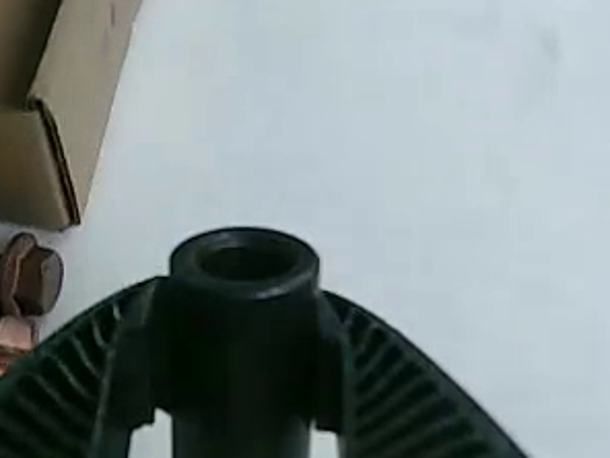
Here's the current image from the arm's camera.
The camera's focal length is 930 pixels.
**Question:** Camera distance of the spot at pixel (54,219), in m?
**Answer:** 0.221 meters.

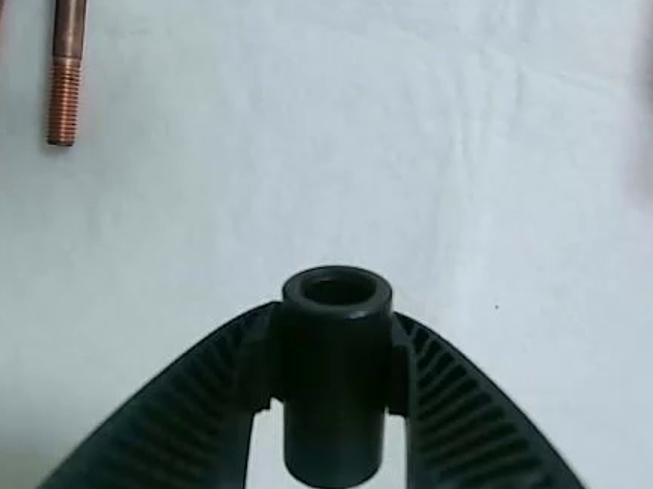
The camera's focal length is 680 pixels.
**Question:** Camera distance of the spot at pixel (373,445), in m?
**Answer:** 0.130 meters.

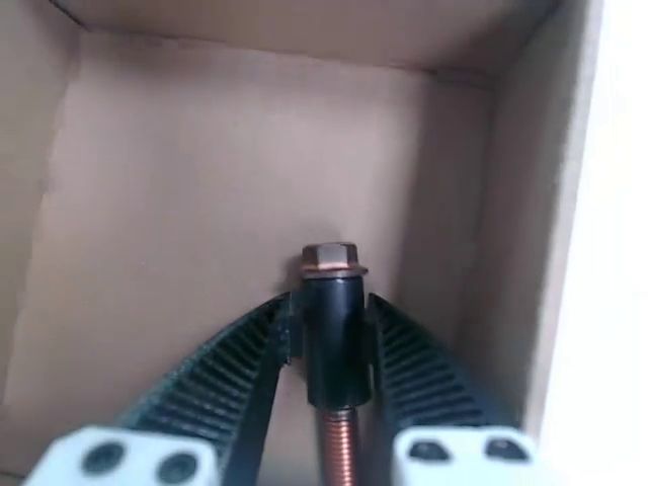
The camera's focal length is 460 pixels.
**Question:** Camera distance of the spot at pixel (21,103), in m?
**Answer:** 0.142 meters.

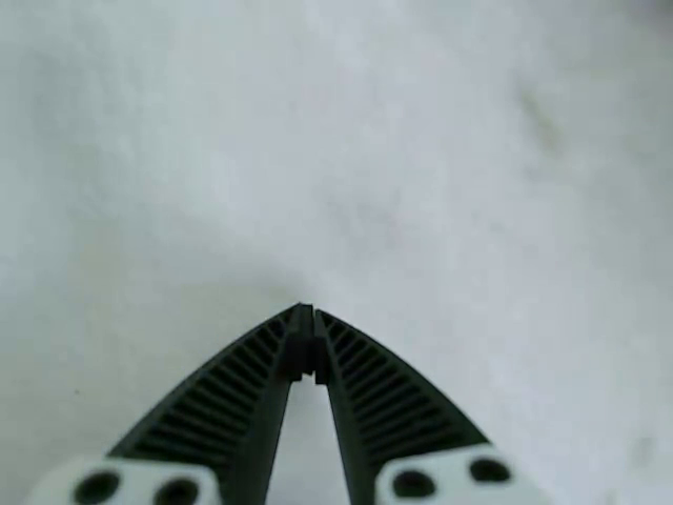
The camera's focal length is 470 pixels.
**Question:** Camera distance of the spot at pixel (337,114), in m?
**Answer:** 0.134 meters.

